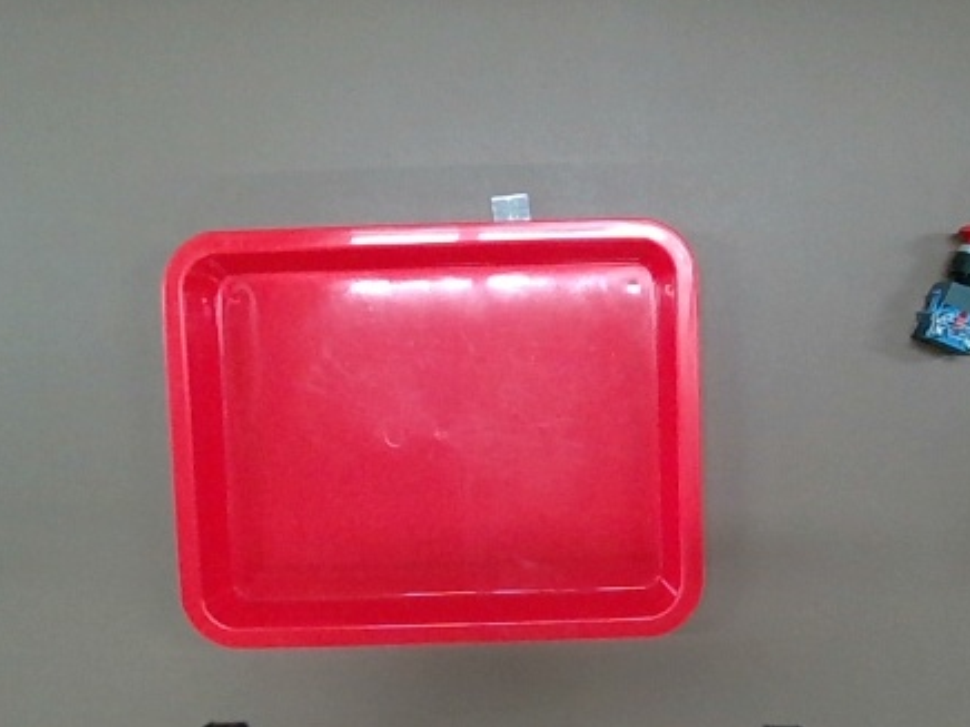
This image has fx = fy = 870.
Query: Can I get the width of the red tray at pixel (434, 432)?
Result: 33.3 cm
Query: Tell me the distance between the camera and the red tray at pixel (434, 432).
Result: 56.8 cm
